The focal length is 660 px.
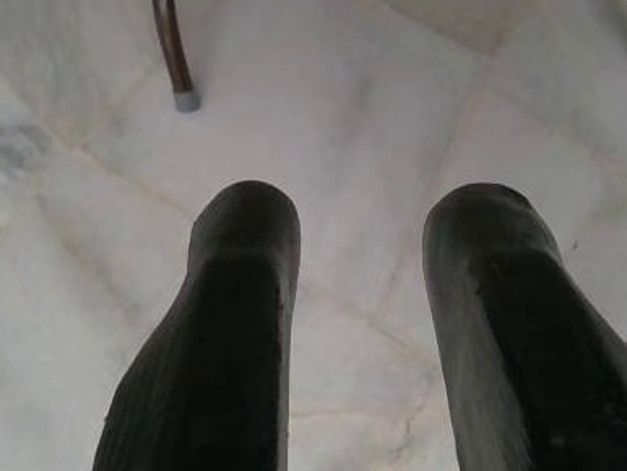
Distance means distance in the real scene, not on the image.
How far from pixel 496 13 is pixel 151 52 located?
0.358 m

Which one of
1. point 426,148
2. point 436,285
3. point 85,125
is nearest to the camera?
point 436,285

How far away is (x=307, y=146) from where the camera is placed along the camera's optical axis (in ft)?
2.239

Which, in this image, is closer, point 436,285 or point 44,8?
point 436,285

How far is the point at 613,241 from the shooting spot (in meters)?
0.629

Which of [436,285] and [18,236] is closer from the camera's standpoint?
[436,285]

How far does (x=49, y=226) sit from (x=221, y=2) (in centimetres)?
30.6

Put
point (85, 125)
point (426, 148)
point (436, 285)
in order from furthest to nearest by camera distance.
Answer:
point (85, 125), point (426, 148), point (436, 285)

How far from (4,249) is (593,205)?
2.028 feet

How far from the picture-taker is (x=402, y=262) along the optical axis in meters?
0.667

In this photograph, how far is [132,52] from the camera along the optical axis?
718mm

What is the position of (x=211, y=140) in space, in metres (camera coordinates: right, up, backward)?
(-0.106, 0.099, -0.702)

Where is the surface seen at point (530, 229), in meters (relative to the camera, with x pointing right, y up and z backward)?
(0.029, 0.001, -0.092)

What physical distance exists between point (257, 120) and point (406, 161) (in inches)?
6.25

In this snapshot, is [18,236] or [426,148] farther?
[18,236]

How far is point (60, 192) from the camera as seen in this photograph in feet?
2.418

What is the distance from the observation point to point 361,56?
671mm

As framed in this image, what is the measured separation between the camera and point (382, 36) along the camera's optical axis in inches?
26.27

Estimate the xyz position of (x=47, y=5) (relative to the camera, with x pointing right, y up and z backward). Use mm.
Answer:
(-299, 258, -744)

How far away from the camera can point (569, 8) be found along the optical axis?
632 millimetres

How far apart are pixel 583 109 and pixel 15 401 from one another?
26.18 inches

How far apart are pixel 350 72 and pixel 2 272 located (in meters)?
0.440

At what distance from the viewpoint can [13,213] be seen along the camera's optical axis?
0.750 m
